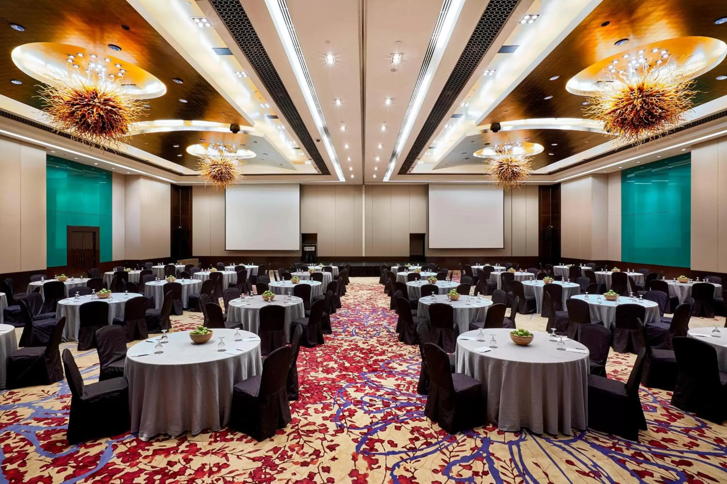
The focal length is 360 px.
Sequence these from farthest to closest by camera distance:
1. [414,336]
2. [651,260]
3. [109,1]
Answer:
[651,260]
[414,336]
[109,1]

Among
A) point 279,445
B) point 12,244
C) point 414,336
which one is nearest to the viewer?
point 279,445

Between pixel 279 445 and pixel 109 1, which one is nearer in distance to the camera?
pixel 279 445

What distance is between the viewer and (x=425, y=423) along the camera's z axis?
388cm

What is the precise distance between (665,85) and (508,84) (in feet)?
10.4

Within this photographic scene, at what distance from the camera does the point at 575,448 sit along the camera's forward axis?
336 cm

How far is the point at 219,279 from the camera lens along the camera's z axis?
1031 centimetres

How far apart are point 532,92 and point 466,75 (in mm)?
2172

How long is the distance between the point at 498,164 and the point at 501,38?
6719mm

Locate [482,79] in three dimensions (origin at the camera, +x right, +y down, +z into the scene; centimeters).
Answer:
(273, -374, 834)

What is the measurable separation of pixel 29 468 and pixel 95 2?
5474mm

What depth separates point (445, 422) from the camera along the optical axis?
369cm

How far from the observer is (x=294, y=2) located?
15.2 feet

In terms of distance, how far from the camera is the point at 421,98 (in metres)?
7.89

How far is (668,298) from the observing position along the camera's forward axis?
878cm

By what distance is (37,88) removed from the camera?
7.79 metres

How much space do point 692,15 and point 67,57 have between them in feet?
35.5

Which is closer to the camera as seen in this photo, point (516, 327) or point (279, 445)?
point (279, 445)

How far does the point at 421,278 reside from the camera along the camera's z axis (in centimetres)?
1213

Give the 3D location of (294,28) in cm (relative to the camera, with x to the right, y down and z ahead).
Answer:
(-101, -311, 530)

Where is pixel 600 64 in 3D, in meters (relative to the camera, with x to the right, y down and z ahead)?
(4.98, -3.73, 7.64)

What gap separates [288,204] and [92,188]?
8285 mm

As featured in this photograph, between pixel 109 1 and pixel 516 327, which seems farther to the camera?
pixel 516 327
